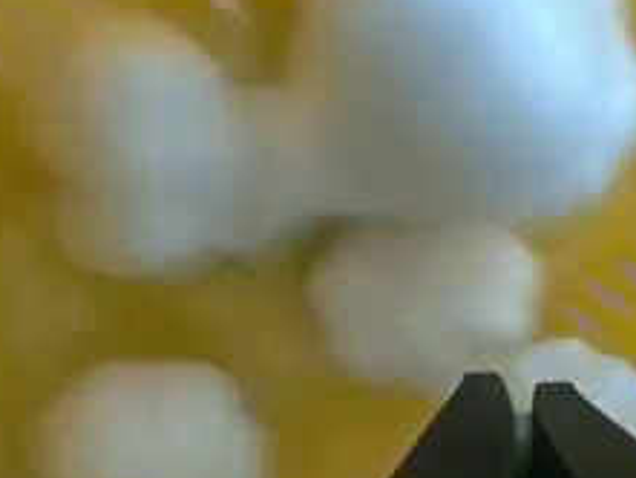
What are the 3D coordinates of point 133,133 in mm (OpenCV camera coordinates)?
(-25, -15, 138)

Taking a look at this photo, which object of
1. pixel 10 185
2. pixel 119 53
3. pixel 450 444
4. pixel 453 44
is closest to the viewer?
pixel 450 444

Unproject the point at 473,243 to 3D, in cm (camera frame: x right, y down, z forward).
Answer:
(2.4, 0.1, 14.1)

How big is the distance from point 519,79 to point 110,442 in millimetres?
80

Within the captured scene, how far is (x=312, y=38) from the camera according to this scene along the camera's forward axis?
0.124 metres

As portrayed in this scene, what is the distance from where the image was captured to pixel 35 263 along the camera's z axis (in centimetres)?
16.2

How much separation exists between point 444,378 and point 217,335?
0.045m

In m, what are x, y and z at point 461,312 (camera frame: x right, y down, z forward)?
(0.022, 0.011, 0.142)

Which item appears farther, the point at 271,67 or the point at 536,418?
the point at 271,67

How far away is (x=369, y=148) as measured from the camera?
126 mm

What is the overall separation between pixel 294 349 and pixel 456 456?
0.094 m

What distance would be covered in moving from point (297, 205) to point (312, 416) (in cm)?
5.2

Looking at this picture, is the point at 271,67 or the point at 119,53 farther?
the point at 271,67

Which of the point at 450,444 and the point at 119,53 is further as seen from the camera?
the point at 119,53

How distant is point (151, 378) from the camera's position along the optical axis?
15.1 cm

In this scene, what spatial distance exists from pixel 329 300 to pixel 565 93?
0.175 feet

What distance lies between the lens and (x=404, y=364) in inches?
5.80

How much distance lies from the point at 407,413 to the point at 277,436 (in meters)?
0.025

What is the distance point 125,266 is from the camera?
15.4cm

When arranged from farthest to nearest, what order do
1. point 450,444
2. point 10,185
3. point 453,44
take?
point 10,185 > point 453,44 > point 450,444

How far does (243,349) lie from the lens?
0.565ft

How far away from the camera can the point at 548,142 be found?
0.119 m

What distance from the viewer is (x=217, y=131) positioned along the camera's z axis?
14.1 centimetres
